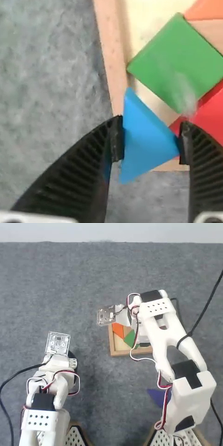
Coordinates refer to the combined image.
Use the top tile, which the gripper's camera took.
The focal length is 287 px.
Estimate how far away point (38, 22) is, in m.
0.136
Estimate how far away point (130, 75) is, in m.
0.144
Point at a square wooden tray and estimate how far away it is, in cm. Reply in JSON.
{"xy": [102, 14], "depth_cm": 12.8}
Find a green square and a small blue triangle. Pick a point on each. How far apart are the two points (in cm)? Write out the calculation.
Green square: at (178, 64), depth ≈ 13.6 cm
Small blue triangle: at (142, 143), depth ≈ 12.5 cm
Difference across the image ≈ 3.9 cm
Depth difference = 13.6 - 12.5 = 1.1 cm
Distance = sqrt(difference across the image^2 + depth difference^2) = sqrt(3.9^2 + 1.1^2) = 4.1 cm
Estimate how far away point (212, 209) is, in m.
0.081
